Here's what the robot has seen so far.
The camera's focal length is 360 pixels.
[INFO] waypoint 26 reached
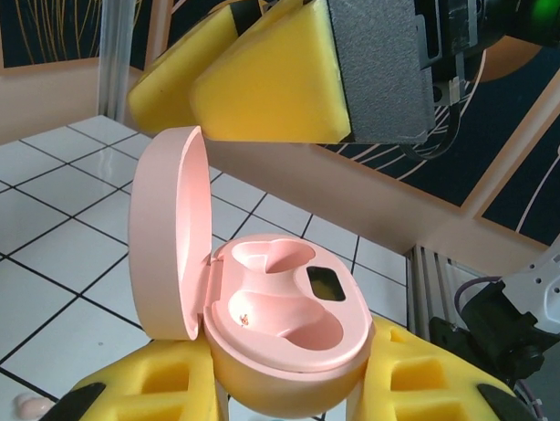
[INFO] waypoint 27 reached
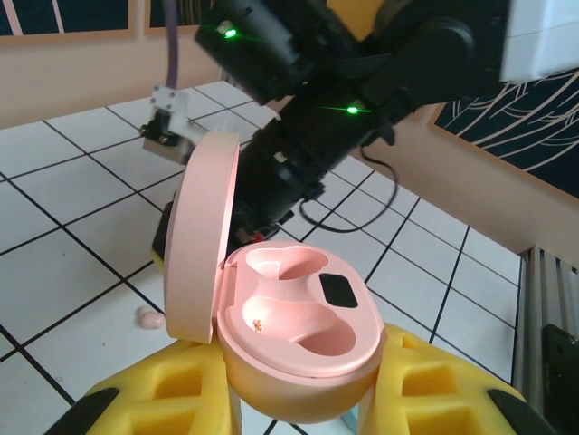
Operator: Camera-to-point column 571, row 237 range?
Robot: Approximately 63.2 centimeters.
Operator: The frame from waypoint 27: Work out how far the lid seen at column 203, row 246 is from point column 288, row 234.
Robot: They're about 42.0 centimeters apart.
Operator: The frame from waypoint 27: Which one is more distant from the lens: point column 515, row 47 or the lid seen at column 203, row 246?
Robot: Point column 515, row 47.
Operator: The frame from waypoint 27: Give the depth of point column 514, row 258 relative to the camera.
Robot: It's 61.6 centimeters away.
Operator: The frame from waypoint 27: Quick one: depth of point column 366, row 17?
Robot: 65.0 centimeters, roughly.
